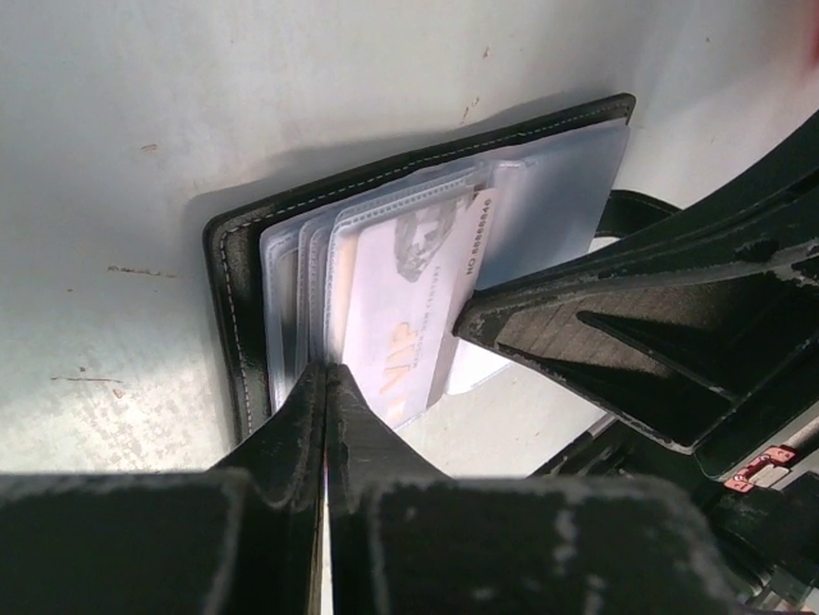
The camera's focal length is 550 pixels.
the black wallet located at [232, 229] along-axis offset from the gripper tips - 10 millimeters
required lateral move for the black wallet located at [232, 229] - Left
